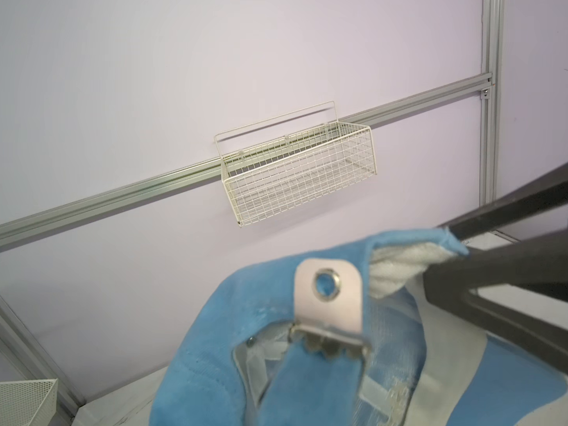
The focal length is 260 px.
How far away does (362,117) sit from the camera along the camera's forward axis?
0.58 metres

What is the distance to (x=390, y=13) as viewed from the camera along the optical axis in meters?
0.53

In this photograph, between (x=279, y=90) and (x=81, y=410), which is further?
(x=81, y=410)

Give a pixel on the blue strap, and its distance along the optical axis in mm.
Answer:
[305, 397], 53 mm

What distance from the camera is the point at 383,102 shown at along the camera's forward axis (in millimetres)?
592

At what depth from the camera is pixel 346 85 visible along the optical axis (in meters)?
0.56

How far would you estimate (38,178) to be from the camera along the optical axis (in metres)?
0.51

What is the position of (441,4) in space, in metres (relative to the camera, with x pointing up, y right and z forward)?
(0.434, 0.351, 0.548)

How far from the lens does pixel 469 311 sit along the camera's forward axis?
0.309 feet

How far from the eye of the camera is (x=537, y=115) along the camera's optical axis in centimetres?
56.0

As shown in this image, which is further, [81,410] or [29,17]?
[81,410]

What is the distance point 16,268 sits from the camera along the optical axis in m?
0.55

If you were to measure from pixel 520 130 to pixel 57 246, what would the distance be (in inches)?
41.97

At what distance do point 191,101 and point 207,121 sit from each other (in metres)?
0.04

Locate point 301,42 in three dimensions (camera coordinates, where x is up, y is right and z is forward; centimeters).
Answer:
(31.6, 3.7, 51.5)

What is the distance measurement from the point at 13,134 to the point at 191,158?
0.27 m

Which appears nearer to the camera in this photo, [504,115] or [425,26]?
[425,26]

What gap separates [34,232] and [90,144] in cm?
18.4
